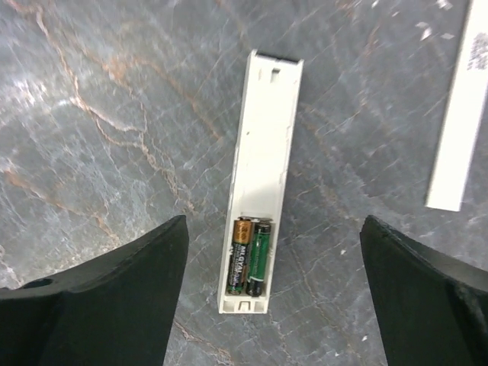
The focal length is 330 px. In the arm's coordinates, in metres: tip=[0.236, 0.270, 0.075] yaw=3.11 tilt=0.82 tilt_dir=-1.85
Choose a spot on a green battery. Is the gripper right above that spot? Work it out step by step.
Green battery: at (262, 226)
Where the gripper would land: (257, 206)
Gap right in the picture ≈ 0.003 m
Gap up in the picture ≈ -0.012 m
Picture right, in the arm's axes = (cos(yaw), sin(yaw)) = (cos(3.11), sin(3.11)) = (-1.000, 0.032)
Picture up, in the arm's axes = (-sin(yaw), cos(yaw)) = (-0.032, -1.000)
Move = gap right × picture right + gap up × picture up = 0.003 × (-1.000, 0.032) + (-0.012) × (-0.032, -1.000) = (-0.003, 0.012) m
Goal = tip + move = (0.236, 0.270) + (-0.003, 0.012) = (0.233, 0.282) m
Distance to move = √((-0.003)² + 0.012²) = 0.012 m
Lined up (within 0.02 m)? 0.012 < 0.02, so yes
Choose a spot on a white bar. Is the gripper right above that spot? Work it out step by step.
White bar: at (458, 150)
Where the gripper would land: (257, 206)
Gap right in the picture ≈ 0.152 m
Gap up in the picture ≈ 0.032 m
Picture right, in the arm's axes = (cos(yaw), sin(yaw)) = (cos(3.11), sin(3.11)) = (-1.000, 0.032)
Picture up, in the arm's axes = (-sin(yaw), cos(yaw)) = (-0.032, -1.000)
Move = gap right × picture right + gap up × picture up = 0.152 × (-1.000, 0.032) + 0.032 × (-0.032, -1.000) = (-0.153, -0.027) m
Goal = tip + move = (0.236, 0.270) + (-0.153, -0.027) = (0.083, 0.243) m
Distance to move = √((-0.153)² + (-0.027)²) = 0.155 m
Lined up (within 0.02 m)? 0.155 ≥ 0.02, so no
